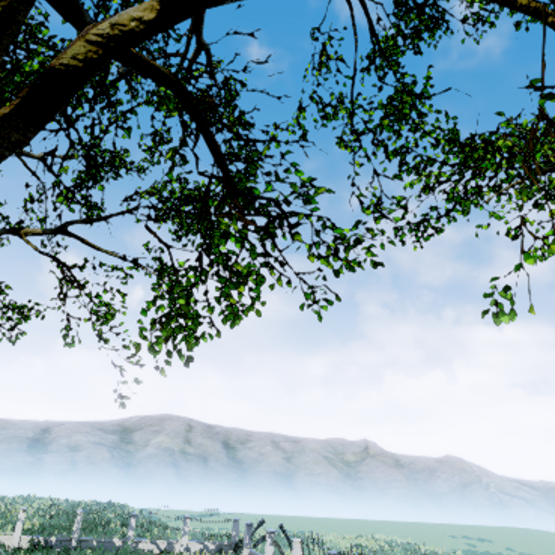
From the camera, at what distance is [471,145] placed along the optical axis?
1736cm

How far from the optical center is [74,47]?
17.6 feet

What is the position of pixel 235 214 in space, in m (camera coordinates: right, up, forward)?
(-0.79, 1.22, 9.13)

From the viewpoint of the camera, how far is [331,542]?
38552 mm

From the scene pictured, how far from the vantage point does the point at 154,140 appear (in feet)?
69.2

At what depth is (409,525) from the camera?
68.0 metres

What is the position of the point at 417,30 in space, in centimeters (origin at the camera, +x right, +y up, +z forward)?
(516, 913, 1751)

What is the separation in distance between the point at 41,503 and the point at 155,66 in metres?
54.5

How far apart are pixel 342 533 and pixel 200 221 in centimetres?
5138

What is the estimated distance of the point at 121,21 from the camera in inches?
215

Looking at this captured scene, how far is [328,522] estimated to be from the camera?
62.3 m

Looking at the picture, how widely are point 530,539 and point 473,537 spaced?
10.5 m

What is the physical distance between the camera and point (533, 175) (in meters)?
6.60

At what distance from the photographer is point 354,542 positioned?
4041 centimetres

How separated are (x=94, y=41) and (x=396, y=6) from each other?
580 inches

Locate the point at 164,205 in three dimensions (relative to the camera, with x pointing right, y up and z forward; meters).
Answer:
(-6.07, 3.96, 25.93)
